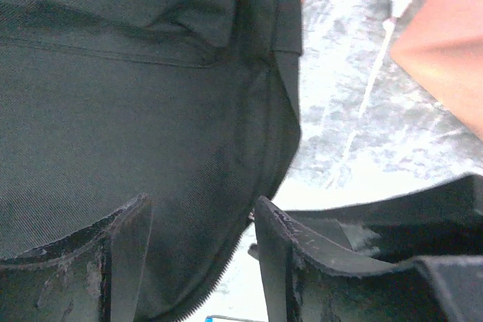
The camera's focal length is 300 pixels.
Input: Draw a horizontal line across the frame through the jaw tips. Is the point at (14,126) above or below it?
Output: The point at (14,126) appears above the jaw tips in the frame.
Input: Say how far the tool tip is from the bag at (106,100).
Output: I estimate 9.4 cm.
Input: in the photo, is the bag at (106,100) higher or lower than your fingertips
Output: In the photo, the bag at (106,100) appears higher than the fingertips.
